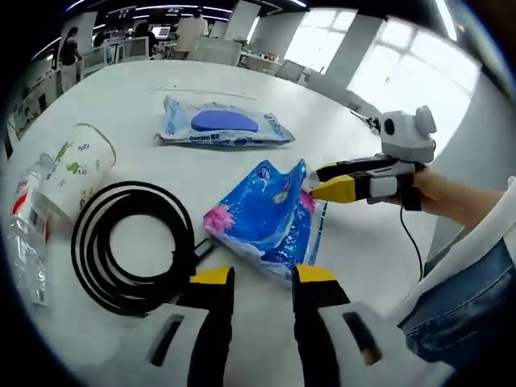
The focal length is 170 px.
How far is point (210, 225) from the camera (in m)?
0.132
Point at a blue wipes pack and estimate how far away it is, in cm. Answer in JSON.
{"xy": [269, 221], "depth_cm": 16.0}
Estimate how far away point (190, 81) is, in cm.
40.1
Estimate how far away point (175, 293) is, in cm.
9.6
